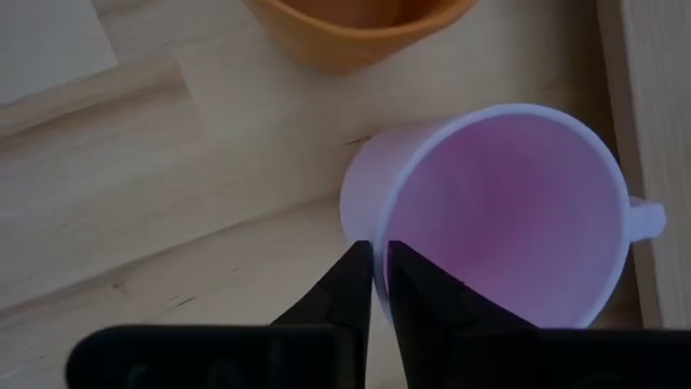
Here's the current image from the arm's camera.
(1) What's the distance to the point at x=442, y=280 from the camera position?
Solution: It's about 3.0 inches away.
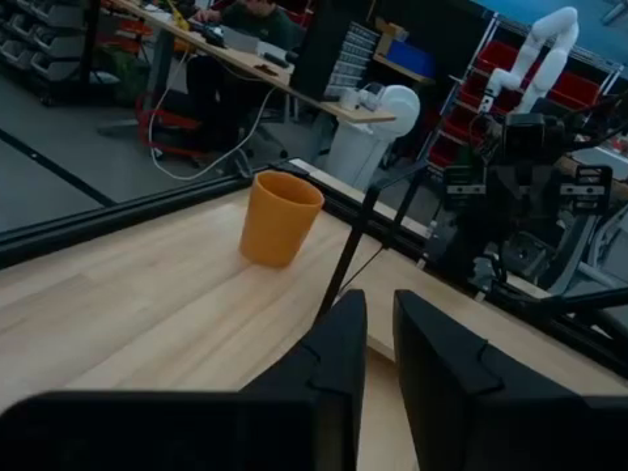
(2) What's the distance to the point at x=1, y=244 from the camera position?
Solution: It's about 15.4 inches away.
